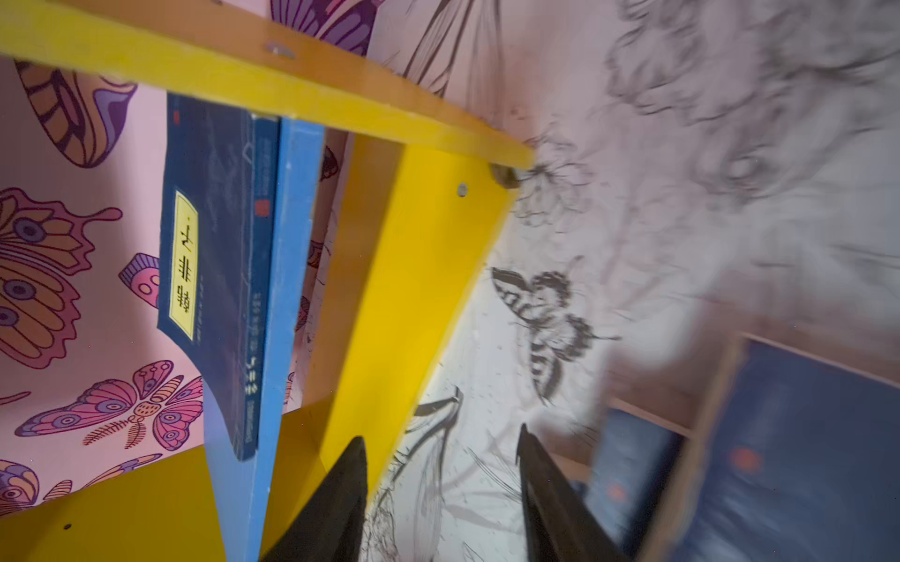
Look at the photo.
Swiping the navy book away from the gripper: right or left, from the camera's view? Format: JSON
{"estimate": "left"}
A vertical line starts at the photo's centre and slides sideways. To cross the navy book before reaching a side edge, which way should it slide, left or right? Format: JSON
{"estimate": "left"}
